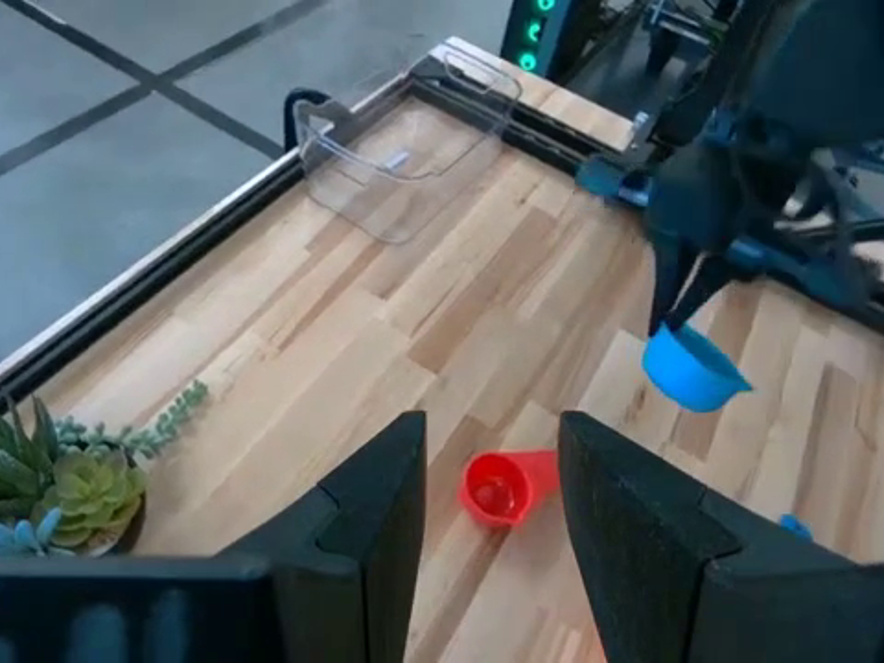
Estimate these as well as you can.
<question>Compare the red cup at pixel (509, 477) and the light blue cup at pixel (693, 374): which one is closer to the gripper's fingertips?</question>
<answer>The light blue cup</answer>
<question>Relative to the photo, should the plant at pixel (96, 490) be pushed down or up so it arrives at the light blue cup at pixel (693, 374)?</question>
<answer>Up</answer>
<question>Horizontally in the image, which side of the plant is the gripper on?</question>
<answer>Right</answer>
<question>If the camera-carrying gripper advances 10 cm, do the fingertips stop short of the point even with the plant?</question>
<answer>Yes</answer>
